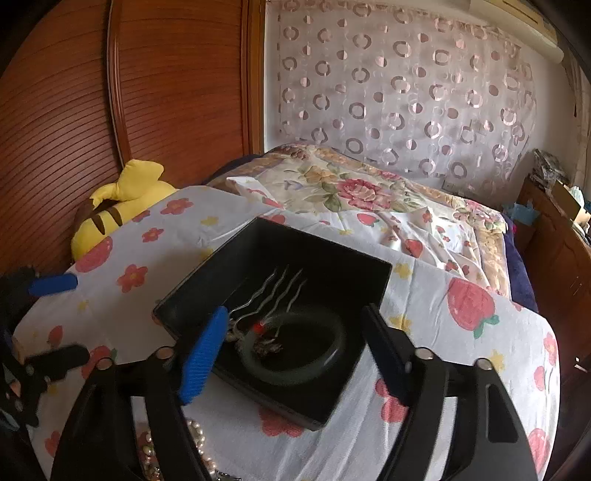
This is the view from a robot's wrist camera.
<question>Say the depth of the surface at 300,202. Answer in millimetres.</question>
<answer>862 millimetres or so.</answer>
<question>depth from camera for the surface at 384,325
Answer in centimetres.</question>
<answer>Roughly 9.0 centimetres from the viewpoint.</answer>
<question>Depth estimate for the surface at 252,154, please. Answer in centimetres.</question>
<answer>The surface at 252,154 sits about 121.6 centimetres away.</answer>
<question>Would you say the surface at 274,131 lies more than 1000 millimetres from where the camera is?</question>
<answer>Yes.</answer>
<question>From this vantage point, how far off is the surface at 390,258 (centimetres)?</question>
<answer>About 25.2 centimetres.</answer>
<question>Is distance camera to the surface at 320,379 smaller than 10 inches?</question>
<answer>Yes.</answer>
